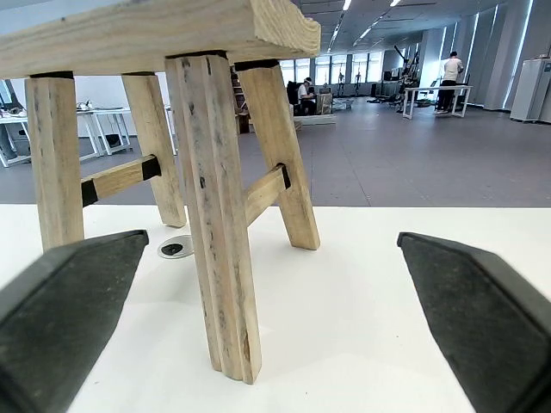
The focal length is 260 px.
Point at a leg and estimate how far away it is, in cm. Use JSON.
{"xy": [272, 120], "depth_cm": 25.8}
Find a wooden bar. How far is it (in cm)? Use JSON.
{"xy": [200, 85], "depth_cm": 13.1}
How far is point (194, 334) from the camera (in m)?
0.22
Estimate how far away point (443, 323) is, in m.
0.07
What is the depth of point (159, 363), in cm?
19.6
